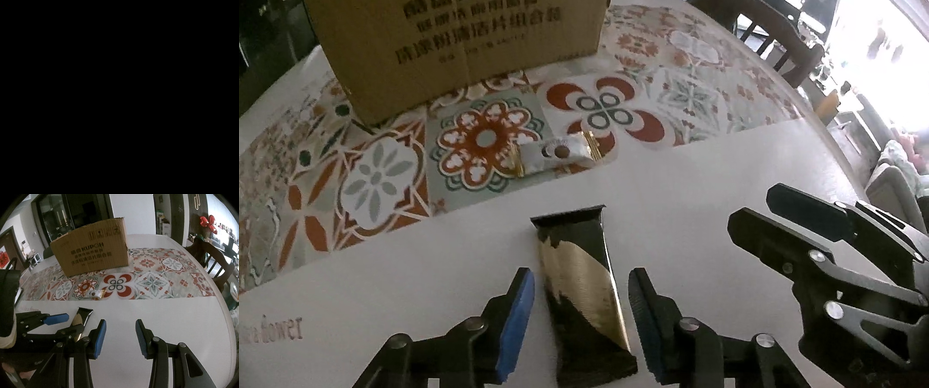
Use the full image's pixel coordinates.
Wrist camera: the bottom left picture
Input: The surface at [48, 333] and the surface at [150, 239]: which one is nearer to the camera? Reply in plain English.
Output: The surface at [48, 333] is closest.
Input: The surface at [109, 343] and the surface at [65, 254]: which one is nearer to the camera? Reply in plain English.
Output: The surface at [109, 343] is closest.
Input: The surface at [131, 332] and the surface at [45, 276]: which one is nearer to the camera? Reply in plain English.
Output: The surface at [131, 332] is closest.
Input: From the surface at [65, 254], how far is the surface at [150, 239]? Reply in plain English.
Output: It's about 46.5 cm.
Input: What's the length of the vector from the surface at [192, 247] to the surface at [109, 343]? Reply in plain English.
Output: About 70.3 cm apart.
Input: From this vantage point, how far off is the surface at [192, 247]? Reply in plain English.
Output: Maybe 41.3 cm.
